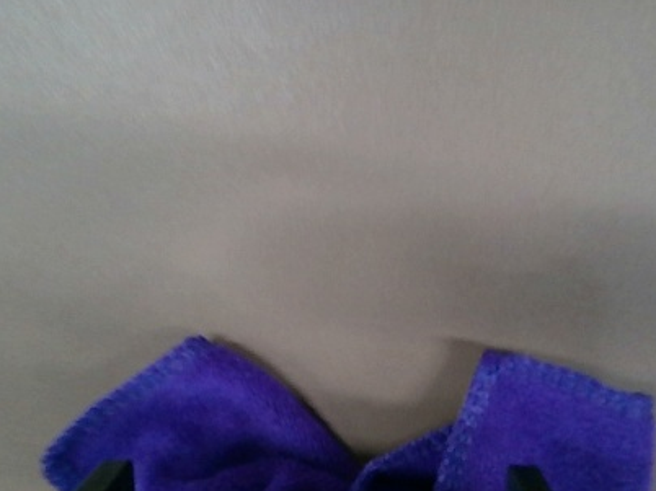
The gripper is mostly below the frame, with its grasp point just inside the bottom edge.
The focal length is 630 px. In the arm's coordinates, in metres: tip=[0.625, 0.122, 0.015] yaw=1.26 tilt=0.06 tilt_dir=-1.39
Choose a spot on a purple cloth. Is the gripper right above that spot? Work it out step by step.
Purple cloth: at (332, 482)
Spot straight below the gripper: (329, 462)
Error right in the picture ~ 0.001 m
Error up in the picture ~ -0.004 m
Picture right, in the arm's axes = (cos(yaw), sin(yaw)) = (cos(1.26), sin(1.26)) = (0.306, 0.952)
Picture up, in the arm's axes = (-sin(yaw), cos(yaw)) = (-0.952, 0.306)
Move = error right * picture right + error up * picture up = 0.001 * (0.306, 0.952) + (-0.004) * (-0.952, 0.306) = (0.004, 0.000) m
New position = tip + move = (0.625, 0.122) + (0.004, 0.000) = (0.629, 0.122) m
Length of the move = sqrt(0.004**2 + 0.000**2) = 0.004 m
Lined up (within 0.02 m)? 0.004 < 0.02, so yes
